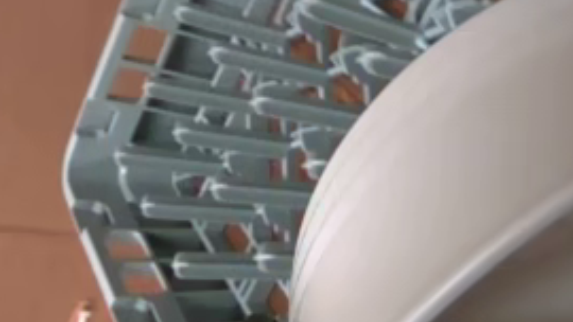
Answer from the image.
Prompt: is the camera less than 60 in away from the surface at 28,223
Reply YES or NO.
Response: YES.

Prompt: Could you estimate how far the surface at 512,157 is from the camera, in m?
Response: ~0.071 m.

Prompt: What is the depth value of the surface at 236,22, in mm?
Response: ~459 mm.

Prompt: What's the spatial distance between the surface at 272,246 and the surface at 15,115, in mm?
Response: ~246 mm.

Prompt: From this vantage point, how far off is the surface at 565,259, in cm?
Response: ~12.6 cm.

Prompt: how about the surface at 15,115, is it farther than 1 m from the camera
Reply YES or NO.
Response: NO.

